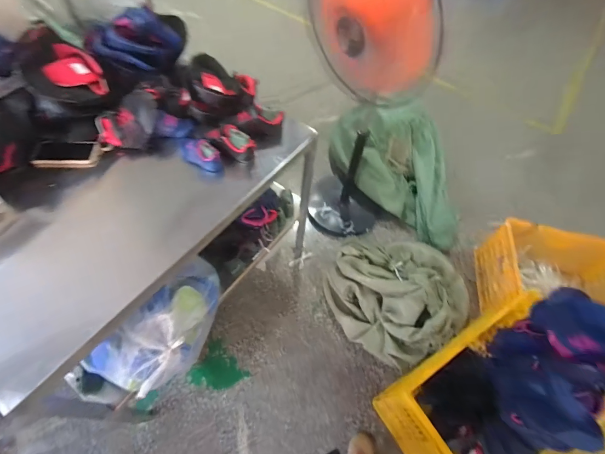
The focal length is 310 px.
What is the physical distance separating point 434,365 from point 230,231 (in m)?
0.986

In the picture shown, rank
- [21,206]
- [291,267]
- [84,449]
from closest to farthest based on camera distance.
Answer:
1. [21,206]
2. [84,449]
3. [291,267]

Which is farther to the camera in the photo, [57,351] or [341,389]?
[341,389]

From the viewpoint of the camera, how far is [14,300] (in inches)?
38.30

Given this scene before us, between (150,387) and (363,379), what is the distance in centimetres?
84.9

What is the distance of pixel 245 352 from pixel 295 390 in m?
0.265

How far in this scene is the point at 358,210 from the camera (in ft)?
6.122

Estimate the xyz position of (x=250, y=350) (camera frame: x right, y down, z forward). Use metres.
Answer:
(-0.227, 0.541, 1.373)

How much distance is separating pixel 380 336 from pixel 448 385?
0.315 metres

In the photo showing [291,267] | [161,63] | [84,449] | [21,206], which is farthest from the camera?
[291,267]

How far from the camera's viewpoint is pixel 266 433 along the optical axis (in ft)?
4.010

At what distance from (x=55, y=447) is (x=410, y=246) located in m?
1.653

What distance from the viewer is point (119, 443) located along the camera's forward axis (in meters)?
1.169

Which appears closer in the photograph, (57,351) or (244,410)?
(57,351)

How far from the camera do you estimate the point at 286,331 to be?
1.423 meters

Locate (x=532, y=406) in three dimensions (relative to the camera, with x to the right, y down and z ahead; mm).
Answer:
(582, 452, 792)

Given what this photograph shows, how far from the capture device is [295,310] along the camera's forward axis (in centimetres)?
148.1

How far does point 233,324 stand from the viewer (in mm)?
1420

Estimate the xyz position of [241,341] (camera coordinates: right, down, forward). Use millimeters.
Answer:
(-272, 508, 1393)

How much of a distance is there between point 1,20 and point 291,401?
1565mm

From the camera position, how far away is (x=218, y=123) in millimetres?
1017

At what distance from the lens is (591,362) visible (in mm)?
622
